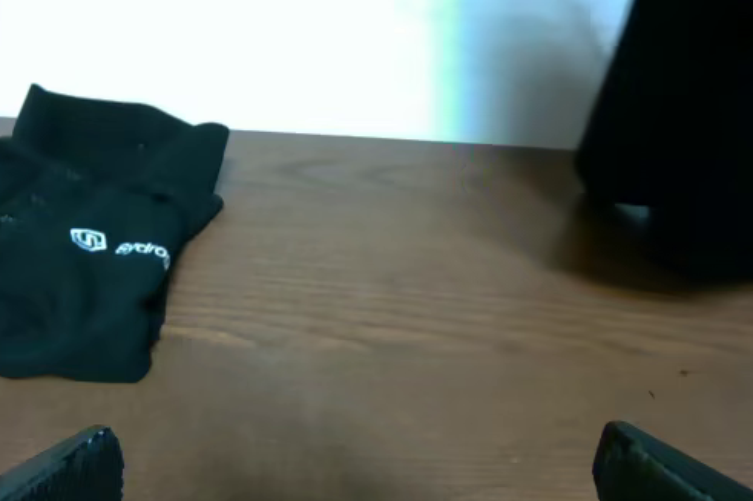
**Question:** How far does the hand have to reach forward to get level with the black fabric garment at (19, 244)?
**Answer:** approximately 0.226 m

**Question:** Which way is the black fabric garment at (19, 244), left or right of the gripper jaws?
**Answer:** left

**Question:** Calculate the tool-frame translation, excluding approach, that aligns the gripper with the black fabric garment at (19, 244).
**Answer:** left by 0.216 m / down by 0.052 m

